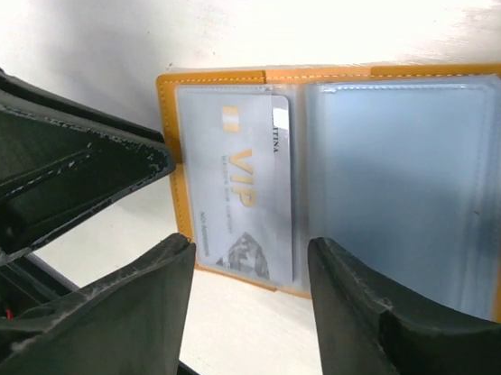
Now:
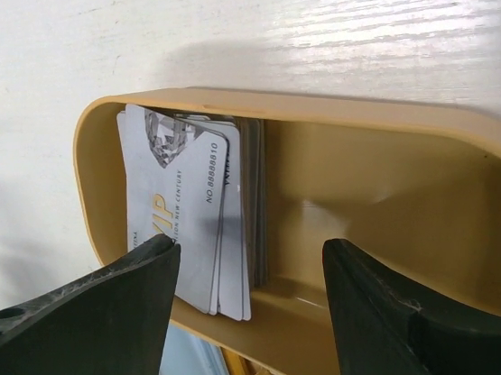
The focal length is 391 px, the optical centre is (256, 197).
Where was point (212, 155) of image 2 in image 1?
moved
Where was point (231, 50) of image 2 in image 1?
out of view
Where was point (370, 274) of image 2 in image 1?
on the gripper
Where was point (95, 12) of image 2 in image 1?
out of view
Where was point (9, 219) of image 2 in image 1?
out of view
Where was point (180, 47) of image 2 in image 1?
out of view
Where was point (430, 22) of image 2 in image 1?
out of view
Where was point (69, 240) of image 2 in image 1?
out of view
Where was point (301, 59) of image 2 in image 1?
out of view
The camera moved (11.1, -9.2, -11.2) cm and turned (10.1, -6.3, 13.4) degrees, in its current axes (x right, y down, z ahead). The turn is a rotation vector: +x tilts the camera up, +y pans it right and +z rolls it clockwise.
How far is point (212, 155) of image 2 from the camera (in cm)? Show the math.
Same point in image 1: it moved, so can't triangulate
Depth by eye ≈ 14.5 cm
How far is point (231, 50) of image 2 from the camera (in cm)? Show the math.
Same point in image 1: out of view, so can't triangulate
Depth by eye ≈ 16.5 cm
